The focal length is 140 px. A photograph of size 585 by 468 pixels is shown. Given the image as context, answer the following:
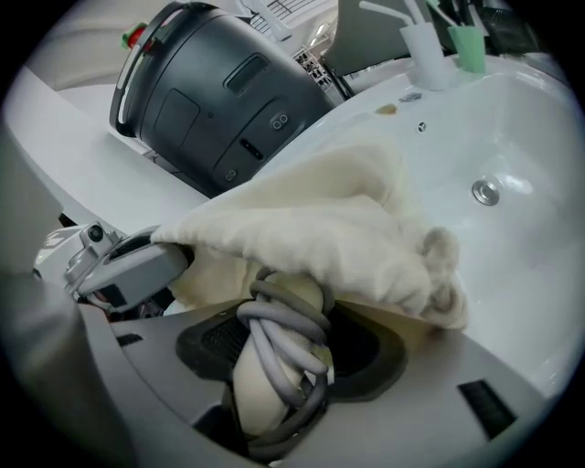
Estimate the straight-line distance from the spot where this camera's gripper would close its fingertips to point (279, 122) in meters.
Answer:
0.427

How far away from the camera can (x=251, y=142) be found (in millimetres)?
362

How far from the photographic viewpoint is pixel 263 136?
0.355 m

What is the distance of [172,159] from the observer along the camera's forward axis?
363 millimetres

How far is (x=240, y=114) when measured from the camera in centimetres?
30.1

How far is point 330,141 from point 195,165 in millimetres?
445

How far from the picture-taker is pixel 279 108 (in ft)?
0.995

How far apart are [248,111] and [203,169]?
24.7 centimetres

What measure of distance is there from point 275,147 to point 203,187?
0.312m

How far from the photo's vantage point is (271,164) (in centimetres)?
30.3

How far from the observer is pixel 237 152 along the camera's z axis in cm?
38.0

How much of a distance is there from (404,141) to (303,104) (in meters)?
0.307

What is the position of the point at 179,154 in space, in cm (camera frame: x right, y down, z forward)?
(-37.5, -26.3, 35.4)

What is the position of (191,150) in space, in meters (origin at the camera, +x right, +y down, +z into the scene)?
(-0.323, -0.265, 0.353)

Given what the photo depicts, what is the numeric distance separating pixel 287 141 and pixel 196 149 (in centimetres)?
29.5

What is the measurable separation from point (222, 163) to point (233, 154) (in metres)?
0.050

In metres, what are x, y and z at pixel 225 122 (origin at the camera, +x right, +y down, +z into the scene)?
(-0.186, -0.309, 0.310)

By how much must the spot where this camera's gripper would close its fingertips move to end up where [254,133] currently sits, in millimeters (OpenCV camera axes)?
(-99, -339, 240)

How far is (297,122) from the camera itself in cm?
33.8

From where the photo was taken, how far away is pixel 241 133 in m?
0.340
